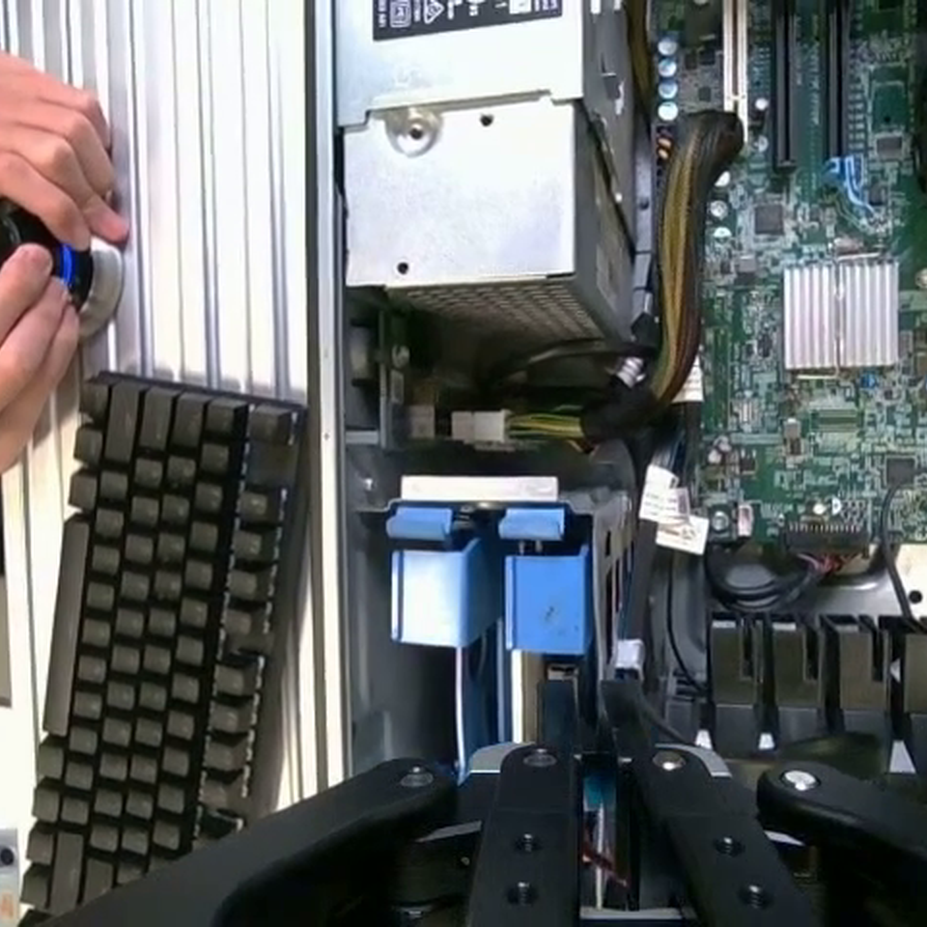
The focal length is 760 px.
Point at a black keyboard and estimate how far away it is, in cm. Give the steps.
Pixel: (176, 603)
Endpoints: (52, 643), (279, 670)
Span in pixels = √((279 − 52)² + (670 − 643)²) = 229 px
True span ≈ 12.4 cm
Distance from the camera = focal length × true span / span in pixels = 760 × 12.4 / 229 = 41.2 cm
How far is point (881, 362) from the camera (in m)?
0.303
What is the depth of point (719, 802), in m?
0.095
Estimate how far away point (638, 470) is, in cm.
30.1
